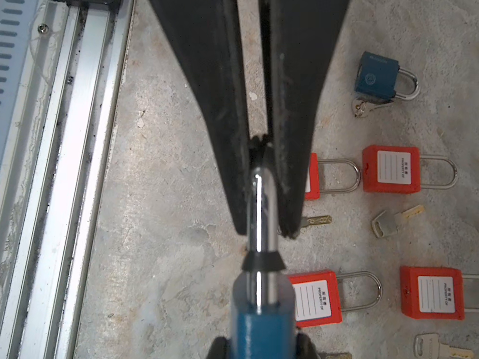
Is the breadth of the blue padlock at (380, 69) smaller than 7.4 centimetres? (yes/no)
yes

How much distance lies between the small key at (431, 350) and the blue padlock at (380, 69), point to point? A rough figure will do.
~24 centimetres

What's the distance to the blue padlock at (380, 69) from the camera position? A rough figure will do.
Looks like 32 centimetres.

Distance of the small key at (431, 350) from the lens? A rough figure will do.
Close to 29 centimetres.

